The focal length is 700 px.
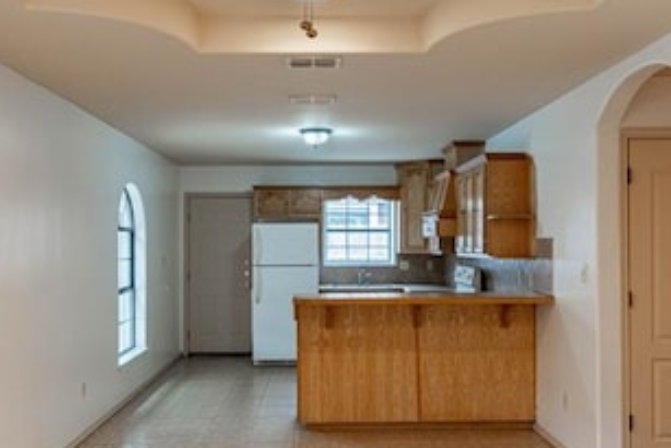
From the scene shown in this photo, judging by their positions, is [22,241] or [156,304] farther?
[156,304]

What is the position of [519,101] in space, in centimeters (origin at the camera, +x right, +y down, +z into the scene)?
(122, -81, 468)

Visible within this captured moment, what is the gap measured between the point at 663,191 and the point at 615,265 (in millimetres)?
504

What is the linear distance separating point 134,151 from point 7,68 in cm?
259

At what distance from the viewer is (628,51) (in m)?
3.43

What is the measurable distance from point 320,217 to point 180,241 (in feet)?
5.62

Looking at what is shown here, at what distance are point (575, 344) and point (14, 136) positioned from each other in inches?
138

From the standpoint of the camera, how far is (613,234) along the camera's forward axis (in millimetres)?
3962

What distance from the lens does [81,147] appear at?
191 inches

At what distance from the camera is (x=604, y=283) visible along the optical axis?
13.1ft

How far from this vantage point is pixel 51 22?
298 cm

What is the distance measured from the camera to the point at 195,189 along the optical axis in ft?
27.6

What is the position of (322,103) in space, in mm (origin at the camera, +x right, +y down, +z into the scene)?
(-91, -797, 4639)

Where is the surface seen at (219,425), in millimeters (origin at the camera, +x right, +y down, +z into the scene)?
(-884, 1530, 5240)

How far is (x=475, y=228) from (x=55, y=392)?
3374mm

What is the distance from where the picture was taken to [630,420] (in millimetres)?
3998

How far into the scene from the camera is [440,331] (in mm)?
5115

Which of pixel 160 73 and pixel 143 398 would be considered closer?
pixel 160 73

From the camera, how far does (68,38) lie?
10.5 ft

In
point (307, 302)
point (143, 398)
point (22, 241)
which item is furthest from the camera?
point (143, 398)

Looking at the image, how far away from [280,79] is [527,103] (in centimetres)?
180

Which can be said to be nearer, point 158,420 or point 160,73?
point 160,73

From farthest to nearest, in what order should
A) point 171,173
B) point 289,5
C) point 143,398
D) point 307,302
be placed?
point 171,173, point 143,398, point 307,302, point 289,5
